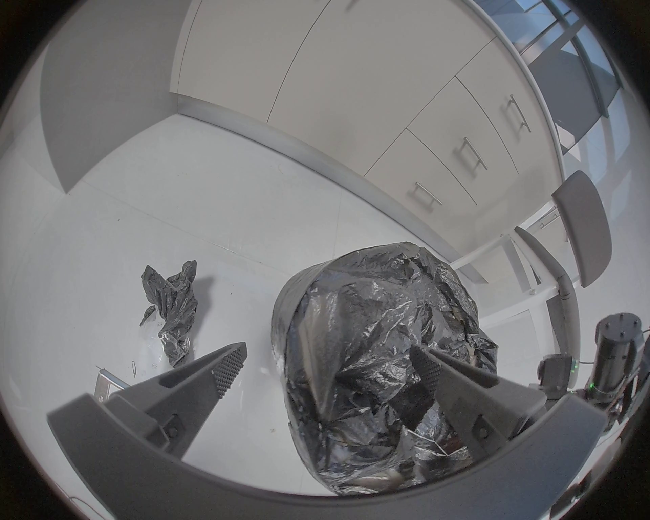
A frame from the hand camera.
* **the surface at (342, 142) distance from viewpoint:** 0.495 meters.
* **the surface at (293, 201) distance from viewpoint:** 0.513 meters.
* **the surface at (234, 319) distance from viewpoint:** 0.295 meters.
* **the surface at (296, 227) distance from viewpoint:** 0.472 meters.
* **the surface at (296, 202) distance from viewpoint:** 0.517 meters.
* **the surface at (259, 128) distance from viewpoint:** 0.507 meters.
